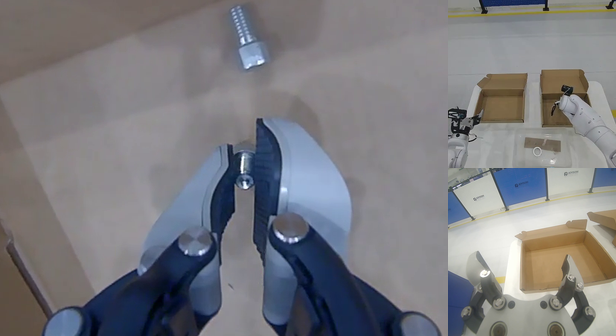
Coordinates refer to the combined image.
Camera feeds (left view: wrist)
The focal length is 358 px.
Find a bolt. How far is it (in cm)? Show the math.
Pixel: (248, 40)
Opposite edges: (241, 5), (256, 67)
Span in the image = √((256 - 241)² + (67 - 5)²) = 64 px
Actual span ≈ 2.2 cm
Distance = focal length × actual span / span in the image = 358 × 2.2 / 64 = 12.3 cm
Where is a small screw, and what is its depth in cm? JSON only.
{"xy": [245, 178], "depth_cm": 12.0}
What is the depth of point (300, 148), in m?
0.107
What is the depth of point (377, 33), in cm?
11.9
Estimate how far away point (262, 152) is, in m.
0.117
